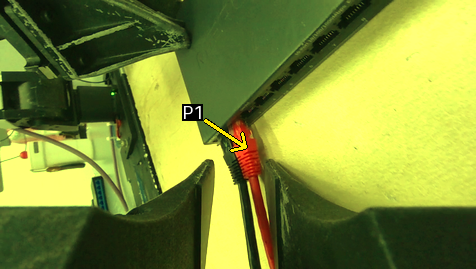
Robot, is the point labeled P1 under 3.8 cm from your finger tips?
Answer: Yes.
